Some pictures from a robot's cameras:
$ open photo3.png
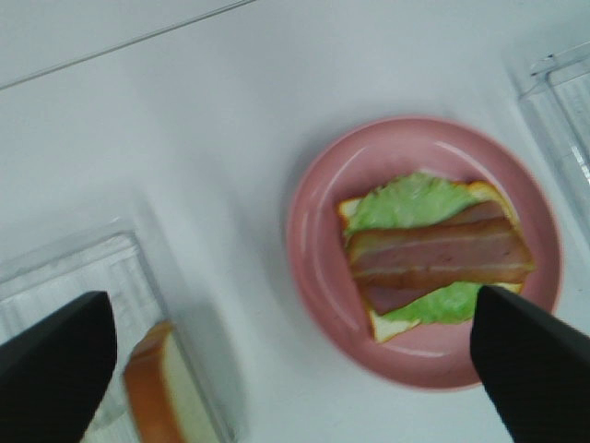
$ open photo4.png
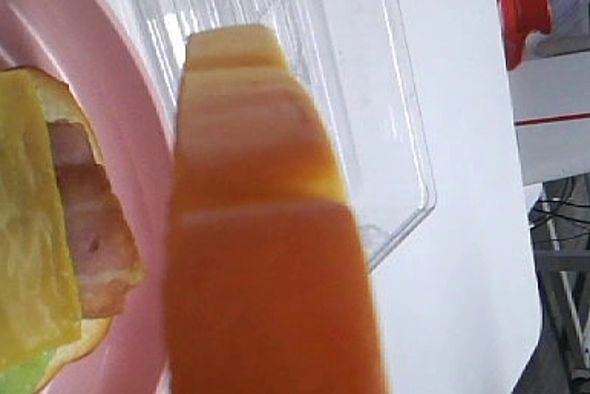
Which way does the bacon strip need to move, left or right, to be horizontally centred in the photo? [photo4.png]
right
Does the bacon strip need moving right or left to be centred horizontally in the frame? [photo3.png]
left
